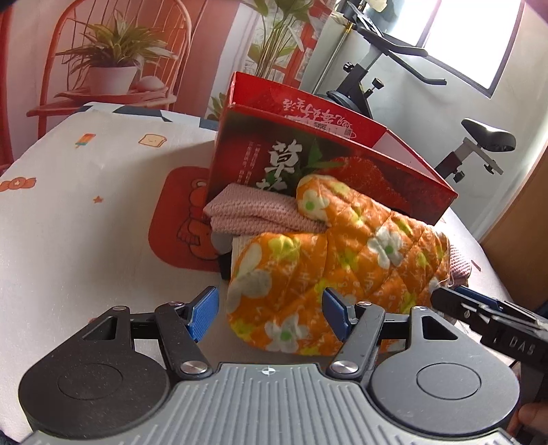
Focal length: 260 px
Measure the surface at (68, 136) to the red cardboard box at (325, 164), straight line. Use inches. Format: JSON
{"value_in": 16}
If I'm looking through this camera, how far away is the folded pink knitted cloth at (253, 212)? Use inches. Format: JSON
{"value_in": 8}
What is the depth value of the surface at (294, 46)? Use inches. Format: JSON
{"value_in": 30}
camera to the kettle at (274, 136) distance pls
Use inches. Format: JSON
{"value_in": null}
From where this photo was taken, how far away is the surface at (344, 45)? Use inches. Format: JSON
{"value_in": 47}
Where in the image can you see an orange floral oven mitt? Format: JSON
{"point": [343, 253]}
